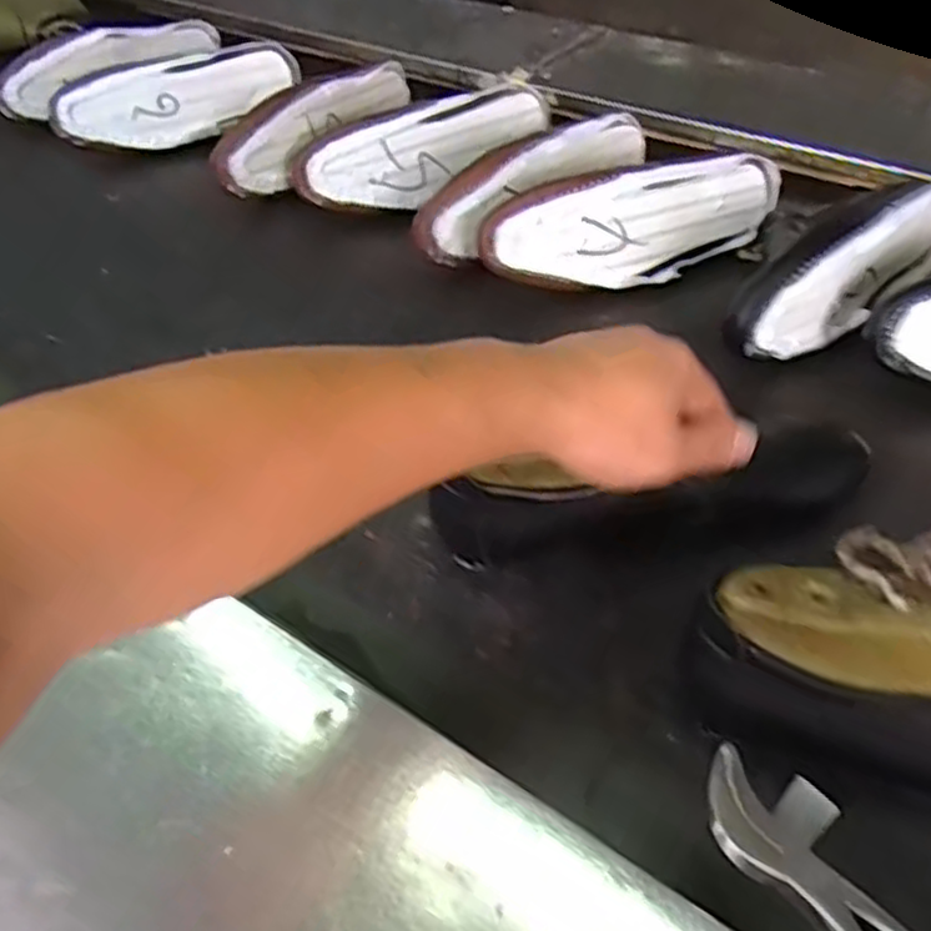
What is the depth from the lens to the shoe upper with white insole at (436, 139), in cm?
81.3
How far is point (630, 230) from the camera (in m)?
0.661
